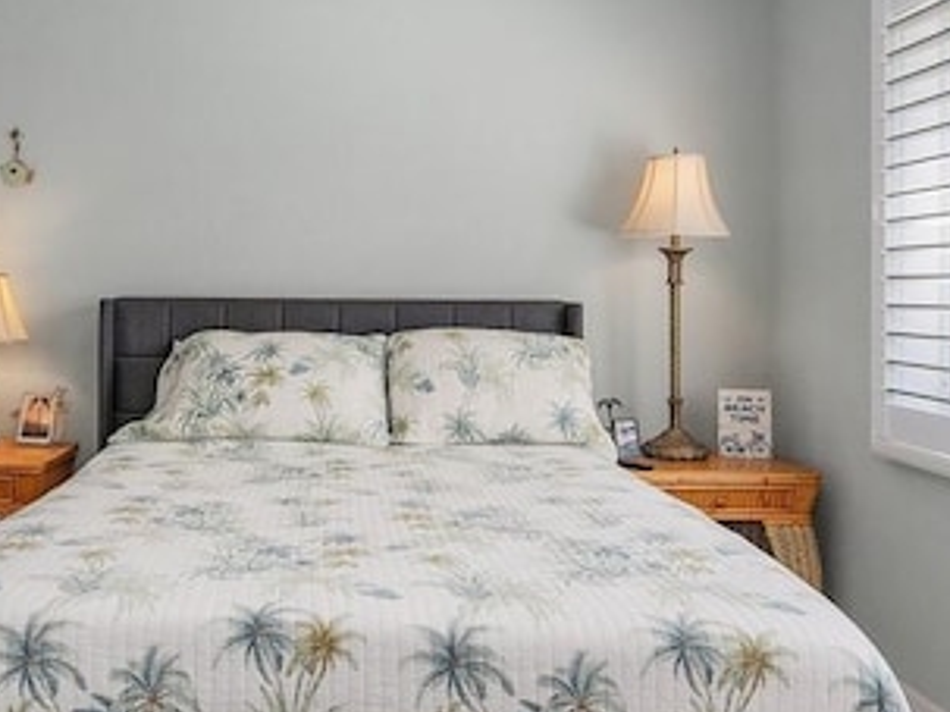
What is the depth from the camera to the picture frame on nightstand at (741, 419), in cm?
361.5
